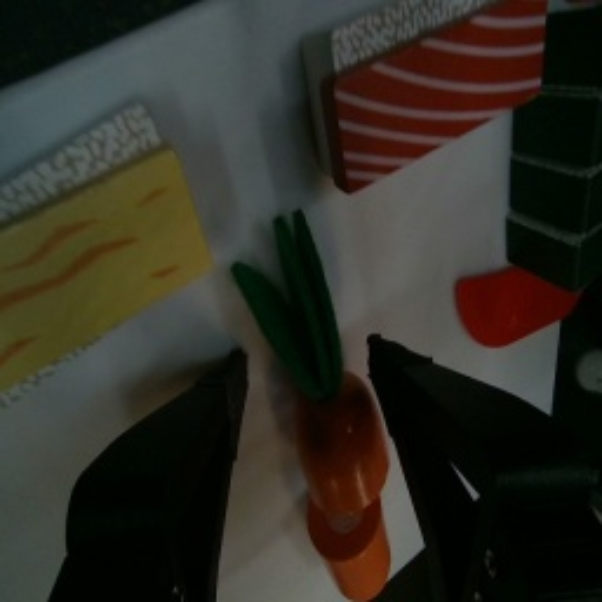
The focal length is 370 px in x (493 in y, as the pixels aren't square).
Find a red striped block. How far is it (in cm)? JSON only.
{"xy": [386, 114], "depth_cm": 9.8}
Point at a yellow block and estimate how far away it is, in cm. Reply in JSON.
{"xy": [71, 271], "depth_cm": 8.1}
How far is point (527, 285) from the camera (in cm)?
19.2
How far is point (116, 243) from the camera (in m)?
0.082
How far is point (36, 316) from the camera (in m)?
0.081
